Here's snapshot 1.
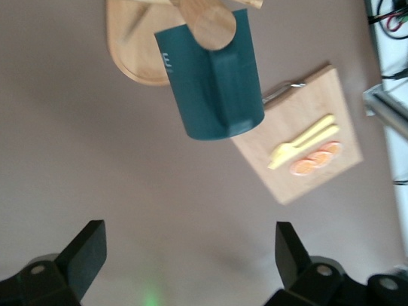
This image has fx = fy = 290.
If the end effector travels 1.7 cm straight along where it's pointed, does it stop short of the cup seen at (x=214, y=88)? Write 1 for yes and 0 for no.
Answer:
1
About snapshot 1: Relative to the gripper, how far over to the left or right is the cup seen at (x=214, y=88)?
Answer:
1.4 cm right.
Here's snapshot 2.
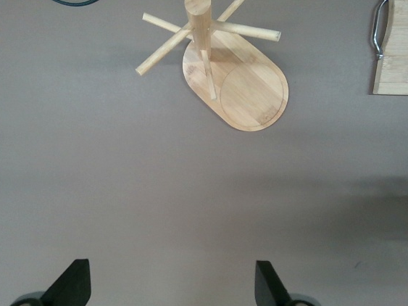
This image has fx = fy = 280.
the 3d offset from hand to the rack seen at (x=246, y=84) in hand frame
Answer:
11.5 cm right / 19.2 cm up / 38.3 cm forward.
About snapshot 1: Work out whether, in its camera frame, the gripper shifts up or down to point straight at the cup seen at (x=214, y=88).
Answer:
Up.
